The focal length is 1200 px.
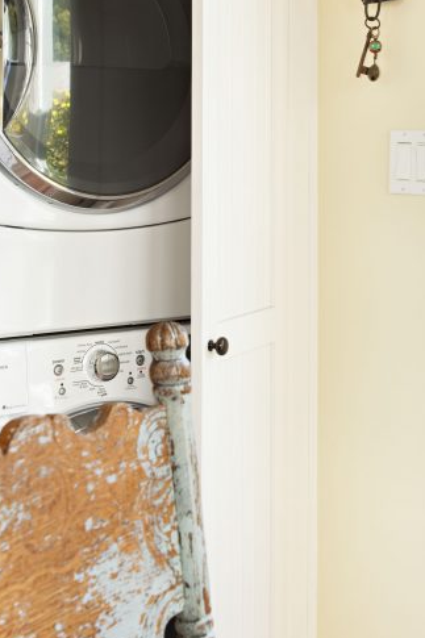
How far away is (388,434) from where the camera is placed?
241 cm

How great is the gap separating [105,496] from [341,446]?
1.54 metres

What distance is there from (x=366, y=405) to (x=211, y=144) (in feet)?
2.16

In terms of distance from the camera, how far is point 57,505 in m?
0.97

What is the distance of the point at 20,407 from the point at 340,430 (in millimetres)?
719

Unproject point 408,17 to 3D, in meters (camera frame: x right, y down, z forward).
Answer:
(0.38, -0.58, 2.30)

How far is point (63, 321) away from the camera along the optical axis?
2.19 m

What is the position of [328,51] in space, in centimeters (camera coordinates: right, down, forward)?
(24, -55, 248)

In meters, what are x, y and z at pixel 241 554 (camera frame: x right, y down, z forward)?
(0.06, 0.46, 2.36)

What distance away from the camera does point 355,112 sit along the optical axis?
242cm

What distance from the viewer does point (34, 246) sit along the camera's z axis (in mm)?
2130

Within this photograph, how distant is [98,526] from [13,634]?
0.12 m

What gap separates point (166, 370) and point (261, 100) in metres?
1.36

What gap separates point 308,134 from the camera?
250cm

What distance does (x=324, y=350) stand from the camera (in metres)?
2.53

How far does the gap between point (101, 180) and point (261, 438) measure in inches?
24.2

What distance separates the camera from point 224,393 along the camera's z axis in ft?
7.39

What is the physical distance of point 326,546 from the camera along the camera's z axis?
2.56 metres
